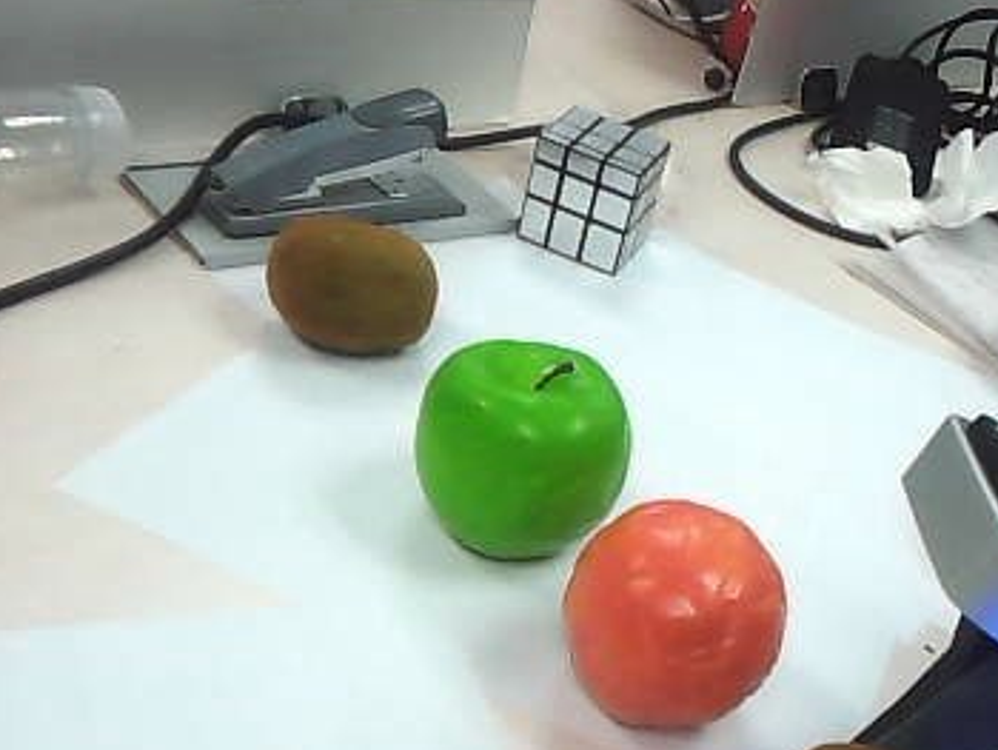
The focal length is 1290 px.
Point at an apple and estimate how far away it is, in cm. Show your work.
Position in the image: (523, 420)
Edge pixels: (523, 343), (523, 557)
Size in the image = 557 - 343 = 214 px
Physical size ≈ 7.9 cm
Depth = focal length · physical size / size in the image = 1290 · 7.9 / 214 = 47.6 cm
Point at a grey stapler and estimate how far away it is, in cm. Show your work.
Position in the image: (357, 161)
Edge pixels: (211, 177), (435, 153)
Size in the image = √((435 - 211)² + (177 - 153)²) = 225 px
Physical size ≈ 11.5 cm
Depth = focal length · physical size / size in the image = 1290 · 11.5 / 225 = 65.9 cm
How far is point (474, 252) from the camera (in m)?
0.669
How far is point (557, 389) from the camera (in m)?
0.463
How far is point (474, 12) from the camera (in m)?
0.726
